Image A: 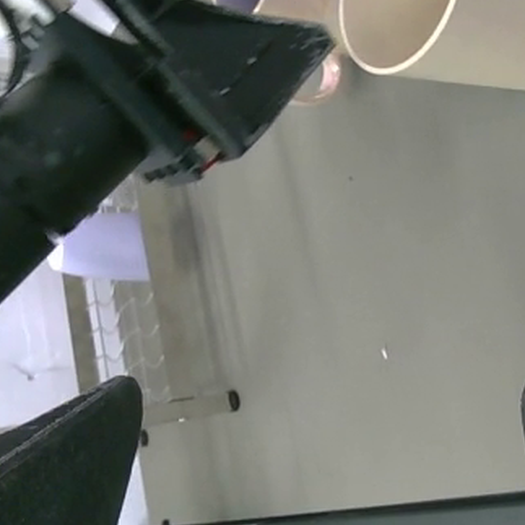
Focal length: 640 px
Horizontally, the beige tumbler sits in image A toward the right.
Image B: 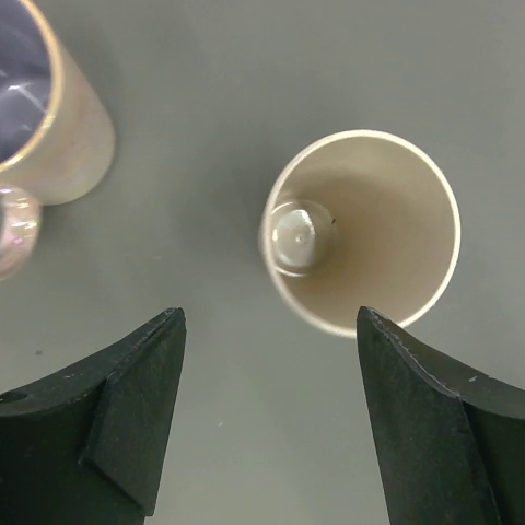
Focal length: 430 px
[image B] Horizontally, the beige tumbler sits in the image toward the right.
